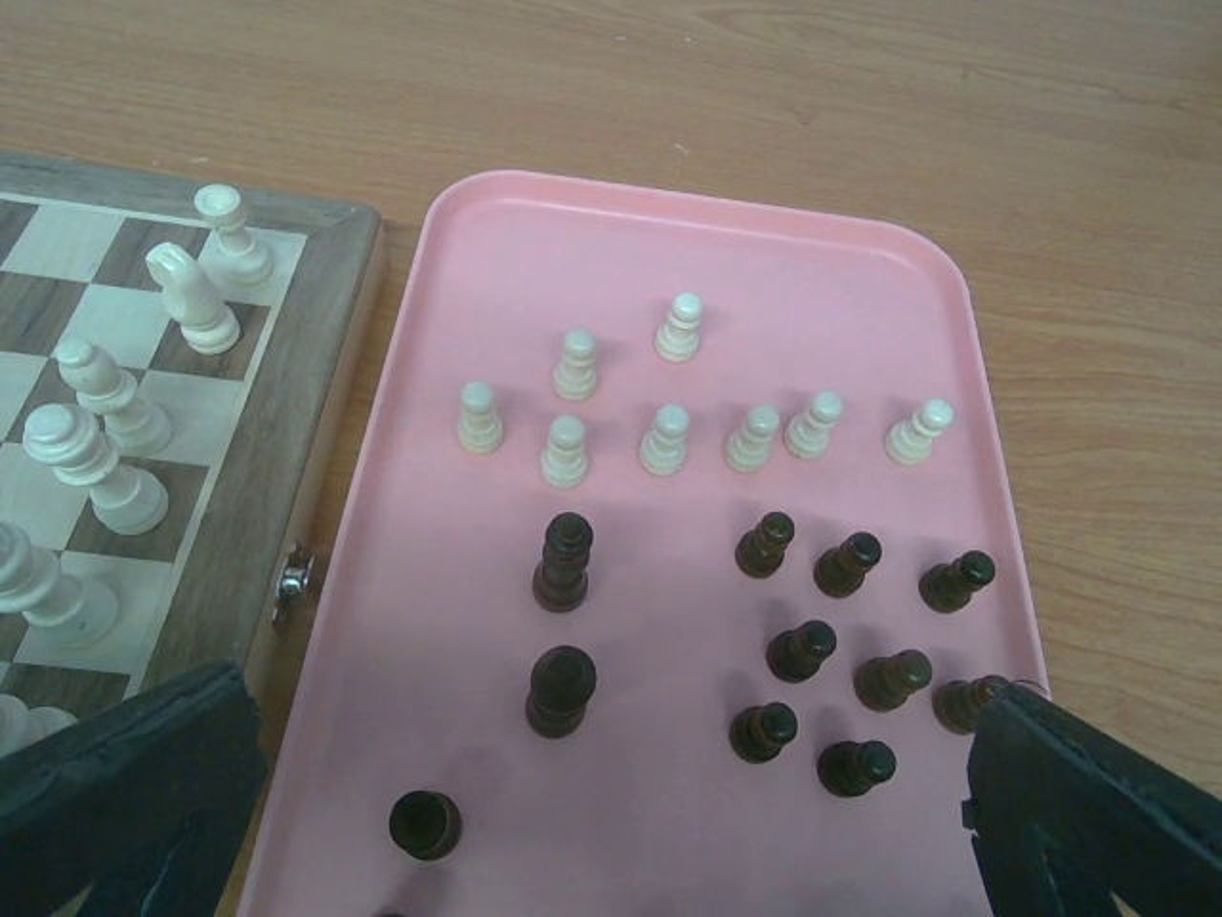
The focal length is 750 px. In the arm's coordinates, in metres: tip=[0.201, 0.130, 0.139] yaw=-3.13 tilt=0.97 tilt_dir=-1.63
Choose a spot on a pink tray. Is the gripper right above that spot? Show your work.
Pink tray: at (634, 816)
Going straight down, the gripper lands at: (577, 807)
Gap right in the image ≈ 0.016 m
Gap up in the image ≈ -0.002 m
Image right, in the arm's axes = (cos(yaw), sin(yaw)) = (cos(-3.13), sin(-3.13)) = (-1.000, -0.012)
Image up, in the arm's axes = (-sin(yaw), cos(yaw)) = (0.012, -1.000)
Move = gap right * image right + gap up * image up = 0.016 * (-1.000, -0.012) + (-0.002) * (0.012, -1.000) = (-0.016, 0.002) m
Goal = tip + move = (0.201, 0.130) + (-0.016, 0.002) = (0.185, 0.132) m
Distance to move = sqrt((-0.016)^2 + 0.002^2) = 0.016 m
Lined up (within 0.02 m)? 0.016 < 0.02, so yes
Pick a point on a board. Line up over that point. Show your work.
Board: at (252, 409)
Going straight down, the gripper lands at: (577, 807)
Gap right in the image ≈ -0.106 m
Gap up in the image ≈ 0.107 m
Image right, in the arm's axes = (cos(yaw), sin(yaw)) = (cos(-3.13), sin(-3.13)) = (-1.000, -0.012)
Image up, in the arm's axes = (-sin(yaw), cos(yaw)) = (0.012, -1.000)
Move = gap right * image right + gap up * image up = -0.106 * (-1.000, -0.012) + 0.107 * (0.012, -1.000) = (0.107, -0.106) m
Goal = tip + move = (0.201, 0.130) + (0.107, -0.106) = (0.308, 0.024) m
Distance to move = sqrt(0.107^2 + (-0.106)^2) = 0.151 m
Already lined up (within 0.02 m)? 0.151 >= 0.02, so no
